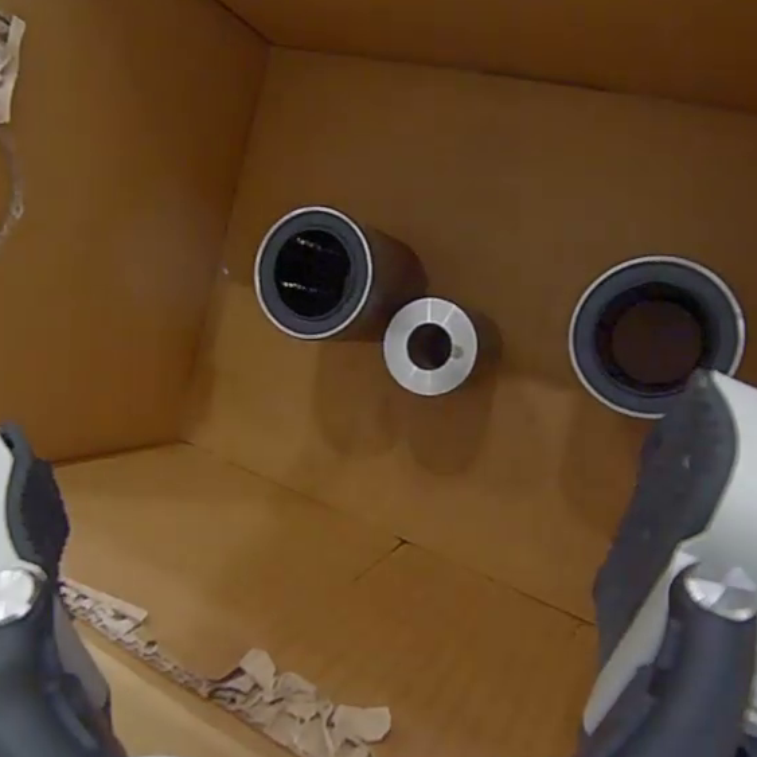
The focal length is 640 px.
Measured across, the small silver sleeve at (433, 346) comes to 3.8cm.
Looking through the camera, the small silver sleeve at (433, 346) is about 26.1cm away.
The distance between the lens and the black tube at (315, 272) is 26.7cm.
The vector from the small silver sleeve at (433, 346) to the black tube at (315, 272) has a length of 5.8cm.
